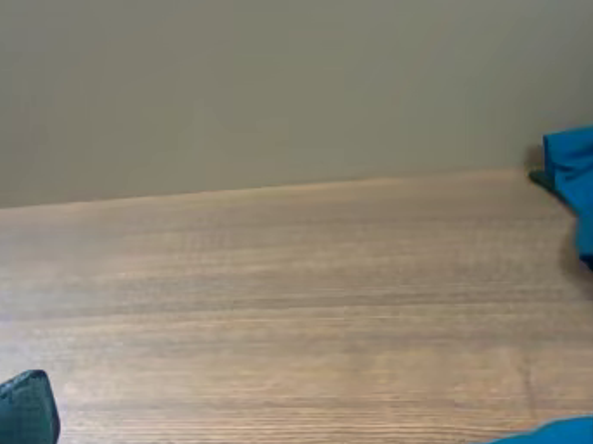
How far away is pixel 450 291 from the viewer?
42.6 centimetres

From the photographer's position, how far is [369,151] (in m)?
0.617

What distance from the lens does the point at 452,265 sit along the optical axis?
454mm

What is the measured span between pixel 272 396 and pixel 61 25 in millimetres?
443

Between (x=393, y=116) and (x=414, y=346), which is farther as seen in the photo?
(x=393, y=116)

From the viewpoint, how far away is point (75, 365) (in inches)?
16.58

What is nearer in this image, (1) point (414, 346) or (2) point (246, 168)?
(1) point (414, 346)

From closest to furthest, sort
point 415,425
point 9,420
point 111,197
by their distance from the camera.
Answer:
point 9,420, point 415,425, point 111,197

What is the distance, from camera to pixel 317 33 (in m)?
0.554

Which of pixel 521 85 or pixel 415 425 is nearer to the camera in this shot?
pixel 415 425

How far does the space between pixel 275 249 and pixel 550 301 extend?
0.240 m

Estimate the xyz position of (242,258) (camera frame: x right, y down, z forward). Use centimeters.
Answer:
(-4.7, 3.2, 51.8)

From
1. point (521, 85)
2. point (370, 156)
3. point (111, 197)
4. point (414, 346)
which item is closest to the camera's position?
point (414, 346)

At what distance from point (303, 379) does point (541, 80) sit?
0.394m

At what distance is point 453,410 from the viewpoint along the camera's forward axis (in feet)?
1.069

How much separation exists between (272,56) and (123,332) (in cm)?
30.4

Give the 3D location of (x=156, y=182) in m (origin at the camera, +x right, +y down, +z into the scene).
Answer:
(-0.162, -0.047, 0.670)

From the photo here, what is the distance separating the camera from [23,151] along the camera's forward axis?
2.197 ft

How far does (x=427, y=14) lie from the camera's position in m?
0.531

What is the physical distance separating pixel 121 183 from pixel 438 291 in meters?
0.412

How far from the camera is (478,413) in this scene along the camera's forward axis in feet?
1.050

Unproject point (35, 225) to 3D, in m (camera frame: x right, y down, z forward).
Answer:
(-0.291, 0.003, 0.653)

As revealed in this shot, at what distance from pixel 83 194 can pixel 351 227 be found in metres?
0.346
